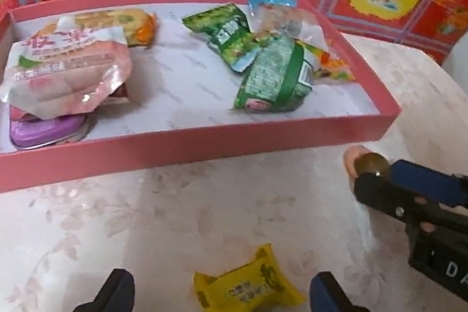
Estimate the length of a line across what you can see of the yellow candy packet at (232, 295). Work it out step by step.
True size: about 3.7 cm
Edge pixels: (203, 309), (282, 272)
Size in pixels = sqrt((282 - 203)^2 + (309 - 272)^2) = 87 px
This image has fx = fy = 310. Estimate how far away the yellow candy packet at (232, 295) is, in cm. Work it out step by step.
Distance from the camera = focal length * true size / size in pixels = 310 * 3.7 / 87 = 13.2 cm
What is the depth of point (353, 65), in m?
0.224
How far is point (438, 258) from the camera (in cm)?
9.4
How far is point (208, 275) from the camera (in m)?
0.129
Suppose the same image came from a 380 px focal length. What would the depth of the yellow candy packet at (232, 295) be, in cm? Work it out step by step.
Distance from the camera = focal length * true size / size in pixels = 380 * 3.7 / 87 = 16.2 cm
